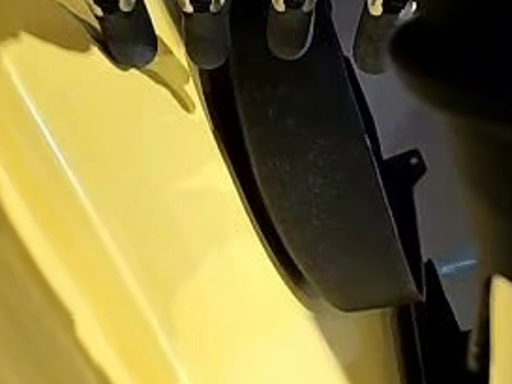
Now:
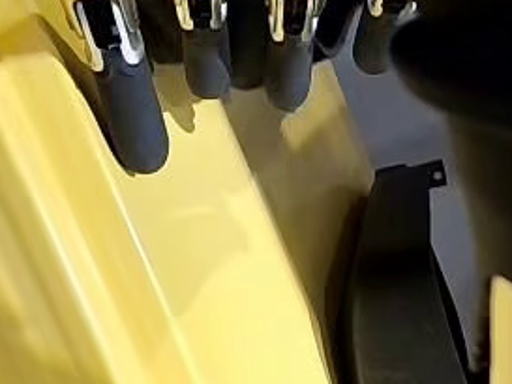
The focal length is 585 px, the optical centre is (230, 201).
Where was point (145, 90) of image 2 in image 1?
moved
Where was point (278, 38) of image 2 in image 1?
on the gripper
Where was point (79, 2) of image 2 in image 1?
moved
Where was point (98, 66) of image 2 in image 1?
moved
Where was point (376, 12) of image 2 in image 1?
on the gripper
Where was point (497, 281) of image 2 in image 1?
on the gripper
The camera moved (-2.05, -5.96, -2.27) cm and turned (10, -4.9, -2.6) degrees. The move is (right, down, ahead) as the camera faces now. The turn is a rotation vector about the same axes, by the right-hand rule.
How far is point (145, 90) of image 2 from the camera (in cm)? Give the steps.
In image 1: it moved, so can't triangulate
Depth by eye ~ 12.7 cm
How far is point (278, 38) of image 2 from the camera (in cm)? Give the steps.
In image 1: it moves with the camera, so can't triangulate
Depth by eye ~ 15.9 cm
